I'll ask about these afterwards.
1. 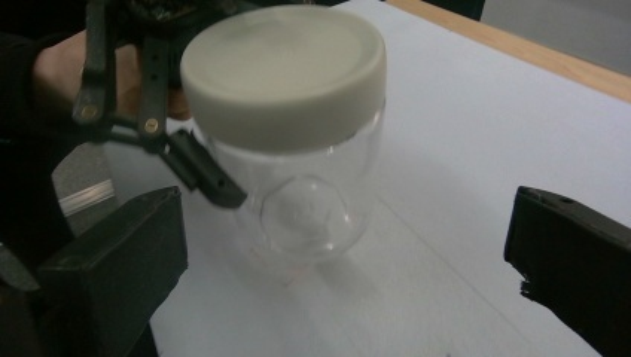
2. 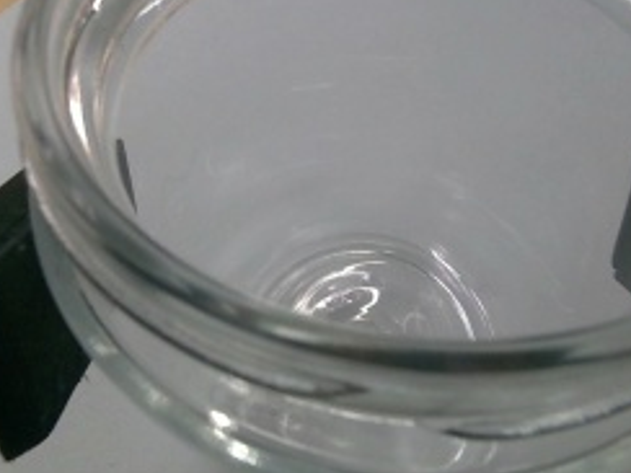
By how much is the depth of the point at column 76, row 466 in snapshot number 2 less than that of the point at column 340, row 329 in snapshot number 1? 5.5 cm.
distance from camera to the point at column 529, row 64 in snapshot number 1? 42.0 cm.
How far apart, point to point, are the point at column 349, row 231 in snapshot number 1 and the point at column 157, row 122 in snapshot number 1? 17.6 cm.
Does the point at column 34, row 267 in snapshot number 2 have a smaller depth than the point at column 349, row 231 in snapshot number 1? Yes.
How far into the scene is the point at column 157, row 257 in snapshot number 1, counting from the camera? 7.1 cm.
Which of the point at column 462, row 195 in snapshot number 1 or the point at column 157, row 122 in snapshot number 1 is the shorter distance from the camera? The point at column 157, row 122 in snapshot number 1.
